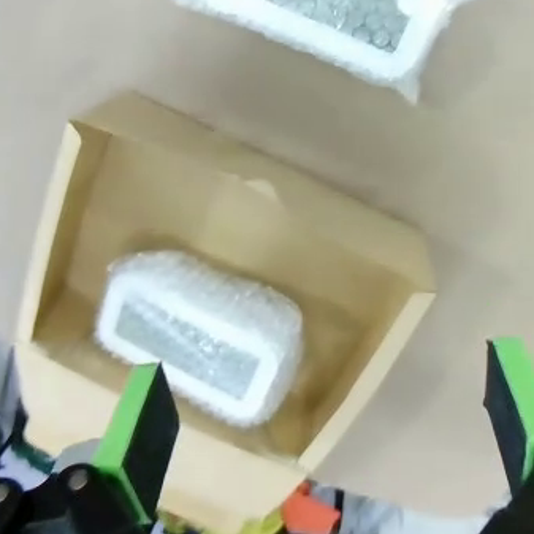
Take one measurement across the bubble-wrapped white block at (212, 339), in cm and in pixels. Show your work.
Actual size ~ 15.0 cm
Edge pixels: (104, 297), (296, 373)
Size in the image = sqrt((296 - 104)**2 + (373 - 297)**2) = 206 px
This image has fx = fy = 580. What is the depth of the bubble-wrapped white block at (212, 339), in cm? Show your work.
Depth = focal length * actual size / size in the image = 580 * 15.0 / 206 = 42.2 cm
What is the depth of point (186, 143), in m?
0.35
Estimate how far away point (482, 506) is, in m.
0.52
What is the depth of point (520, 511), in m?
0.08
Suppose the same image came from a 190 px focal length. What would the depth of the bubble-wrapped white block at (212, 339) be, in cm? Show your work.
Depth = focal length * actual size / size in the image = 190 * 15.0 / 206 = 13.8 cm
